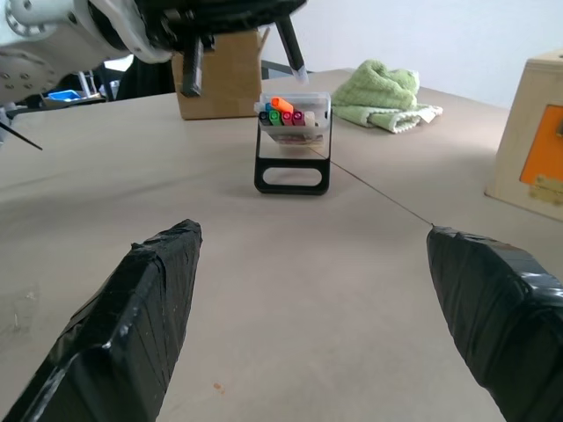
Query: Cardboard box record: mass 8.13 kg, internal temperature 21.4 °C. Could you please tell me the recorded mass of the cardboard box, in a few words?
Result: 8.13 kg
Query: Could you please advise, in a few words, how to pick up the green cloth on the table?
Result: Pinch a raised fold gently.
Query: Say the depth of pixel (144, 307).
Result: 62 mm
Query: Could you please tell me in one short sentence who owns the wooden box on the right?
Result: I'm afraid the photo doesn't show who owns the wooden box.
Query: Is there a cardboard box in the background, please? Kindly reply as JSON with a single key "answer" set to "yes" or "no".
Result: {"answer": "yes"}
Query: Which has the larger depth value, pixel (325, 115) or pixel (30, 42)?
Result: pixel (325, 115)
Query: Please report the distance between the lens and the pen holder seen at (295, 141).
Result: 383 mm
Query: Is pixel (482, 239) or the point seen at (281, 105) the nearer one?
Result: pixel (482, 239)
